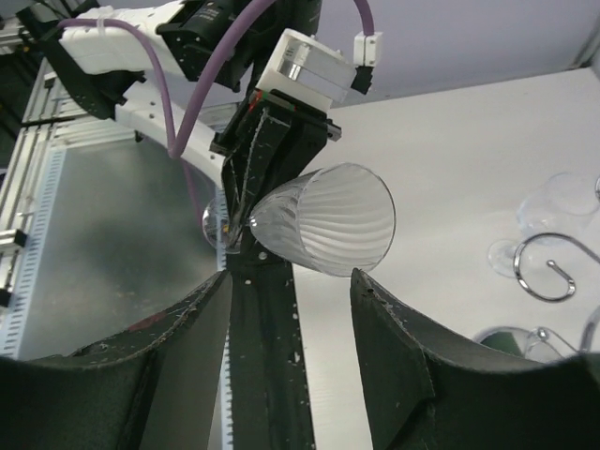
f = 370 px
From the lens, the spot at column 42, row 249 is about 690 millimetres away.
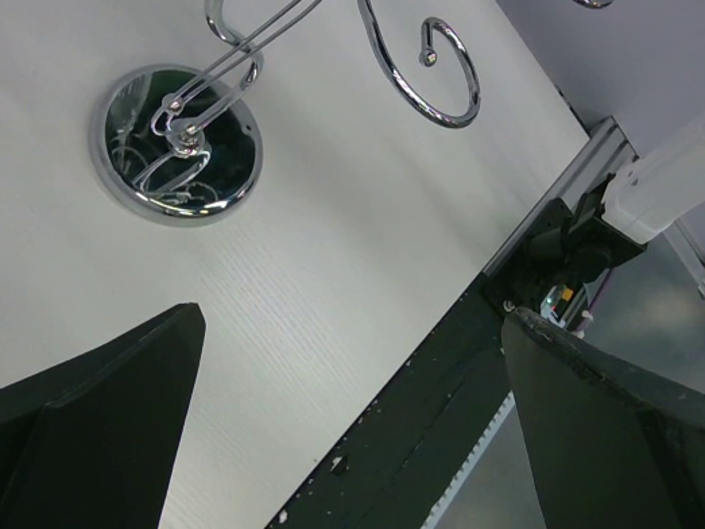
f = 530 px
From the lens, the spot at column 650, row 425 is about 77 millimetres away.
